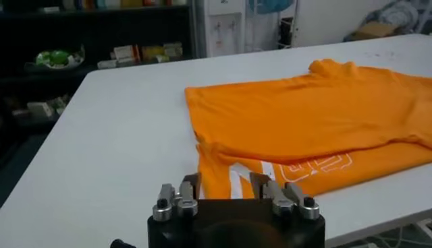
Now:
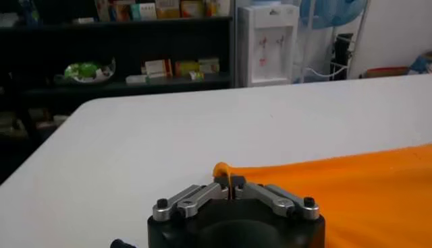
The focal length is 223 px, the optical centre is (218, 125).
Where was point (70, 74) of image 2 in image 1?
[42, 61]
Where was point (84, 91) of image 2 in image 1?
[57, 78]
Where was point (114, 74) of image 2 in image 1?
[84, 60]
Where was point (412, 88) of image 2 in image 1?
[293, 55]
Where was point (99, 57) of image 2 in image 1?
[67, 45]
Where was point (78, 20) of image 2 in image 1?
[44, 9]
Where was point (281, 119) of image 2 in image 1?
[213, 74]
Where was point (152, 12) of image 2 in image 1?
[116, 1]
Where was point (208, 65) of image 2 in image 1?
[172, 48]
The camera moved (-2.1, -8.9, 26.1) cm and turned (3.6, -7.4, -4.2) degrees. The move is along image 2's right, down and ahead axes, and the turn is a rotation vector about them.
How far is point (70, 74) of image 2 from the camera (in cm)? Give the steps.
In image 1: (42, 61)
Lens distortion: small
With the camera's turn undone = (42, 61) rotated by (-3.6, 7.4, 4.2) degrees = (91, 70)
Shift in x = 91 − 70 = 21 px
Pixels from centre = 91 − 218 = -127 px
Depth = (focal length × move right − pixels from centre × move ahead) / shift = (223 × (-2.1) − (-127) × 26.1) / 21 = (-468.3 − (-3314.7)) / 21 = 2846.4 / 21 = 135.5 cm
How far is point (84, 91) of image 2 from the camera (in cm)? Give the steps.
In image 1: (57, 78)
Lens distortion: small
With the camera's turn undone = (57, 78) rotated by (-3.6, 7.4, 4.2) degrees = (102, 86)
Shift in x = 102 − 84 = 18 px
Pixels from centre = 102 − 218 = -116 px
Depth = (focal length × move right − pixels from centre × move ahead) / shift = (223 × (-2.1) − (-116) × 26.1) / 18 = (-468.3 − (-3027.6)) / 18 = 2559.3 / 18 = 142.2 cm
